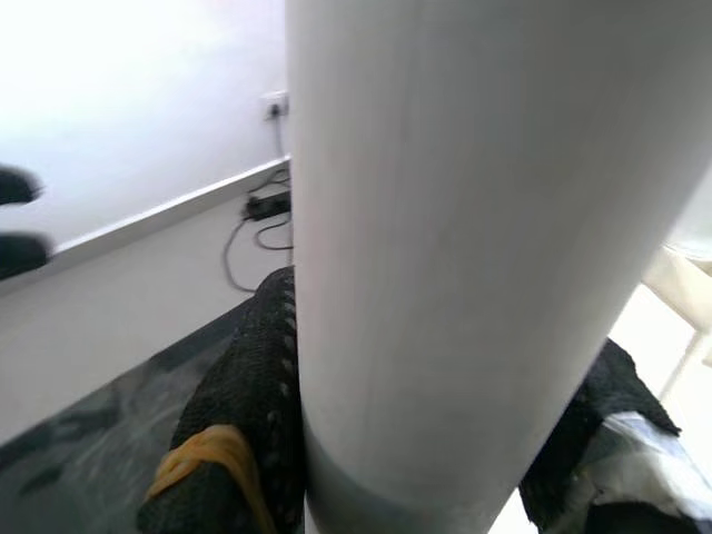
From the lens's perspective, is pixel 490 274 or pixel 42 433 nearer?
pixel 490 274

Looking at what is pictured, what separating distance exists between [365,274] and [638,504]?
1.98 inches

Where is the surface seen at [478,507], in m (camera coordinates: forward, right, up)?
(0.063, 0.017, -0.034)

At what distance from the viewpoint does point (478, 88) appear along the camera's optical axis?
0.153ft

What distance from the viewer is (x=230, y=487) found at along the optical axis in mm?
58

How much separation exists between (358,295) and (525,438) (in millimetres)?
30

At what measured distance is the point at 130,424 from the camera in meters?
0.960

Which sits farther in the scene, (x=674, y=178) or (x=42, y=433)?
(x=42, y=433)

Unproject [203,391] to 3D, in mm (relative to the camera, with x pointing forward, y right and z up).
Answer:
(62, -21, -18)

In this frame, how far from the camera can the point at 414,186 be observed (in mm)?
51

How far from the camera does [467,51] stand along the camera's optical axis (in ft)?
0.150

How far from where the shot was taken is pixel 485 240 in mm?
51

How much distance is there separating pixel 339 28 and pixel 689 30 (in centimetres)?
3.5

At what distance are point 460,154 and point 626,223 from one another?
0.021m

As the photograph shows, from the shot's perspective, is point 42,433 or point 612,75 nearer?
point 612,75

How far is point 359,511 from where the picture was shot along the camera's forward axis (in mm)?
62

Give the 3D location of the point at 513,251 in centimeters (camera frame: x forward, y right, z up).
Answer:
(5.1, 1.8, 0.1)

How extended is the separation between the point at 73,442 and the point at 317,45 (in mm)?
1120

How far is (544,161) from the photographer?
4.8 cm

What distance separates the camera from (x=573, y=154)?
0.048 metres

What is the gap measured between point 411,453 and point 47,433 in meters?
1.141
